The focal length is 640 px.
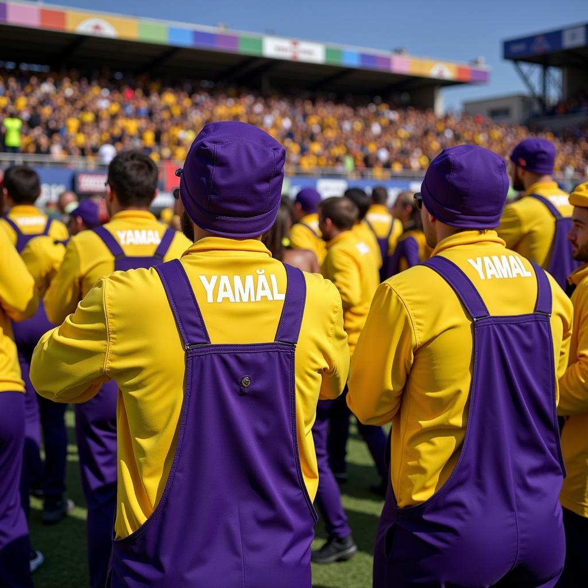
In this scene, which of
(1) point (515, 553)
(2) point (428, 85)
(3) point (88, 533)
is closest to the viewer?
(1) point (515, 553)

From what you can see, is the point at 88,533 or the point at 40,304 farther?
the point at 40,304

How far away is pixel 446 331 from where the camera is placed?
6.21ft

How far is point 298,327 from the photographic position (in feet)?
5.50

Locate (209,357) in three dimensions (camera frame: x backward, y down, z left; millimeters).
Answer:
(-1576, 157, 210)

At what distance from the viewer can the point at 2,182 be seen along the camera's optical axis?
170 inches

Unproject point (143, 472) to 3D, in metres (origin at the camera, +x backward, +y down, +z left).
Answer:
(-1.60, 0.45, 0.38)

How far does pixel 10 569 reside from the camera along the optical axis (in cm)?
271

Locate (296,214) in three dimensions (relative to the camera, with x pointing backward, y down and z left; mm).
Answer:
(-6273, -784, -20)

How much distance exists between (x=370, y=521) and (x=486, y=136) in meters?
31.3

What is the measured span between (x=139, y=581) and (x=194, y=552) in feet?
0.52

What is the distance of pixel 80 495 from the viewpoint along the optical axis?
4.59m

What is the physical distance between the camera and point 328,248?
13.8ft

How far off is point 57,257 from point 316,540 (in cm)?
231

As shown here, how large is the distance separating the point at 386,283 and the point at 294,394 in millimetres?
502

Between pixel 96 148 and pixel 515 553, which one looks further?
pixel 96 148

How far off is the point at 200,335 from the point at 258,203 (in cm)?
38

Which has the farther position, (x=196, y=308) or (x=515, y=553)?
(x=515, y=553)

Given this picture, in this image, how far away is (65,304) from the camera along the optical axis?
3.02 m

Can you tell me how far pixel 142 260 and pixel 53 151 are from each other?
15.4 metres

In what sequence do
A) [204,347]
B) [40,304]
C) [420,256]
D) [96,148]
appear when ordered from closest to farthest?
[204,347], [40,304], [420,256], [96,148]

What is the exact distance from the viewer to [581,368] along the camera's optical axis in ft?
7.37

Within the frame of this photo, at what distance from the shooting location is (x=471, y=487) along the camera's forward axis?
6.15ft
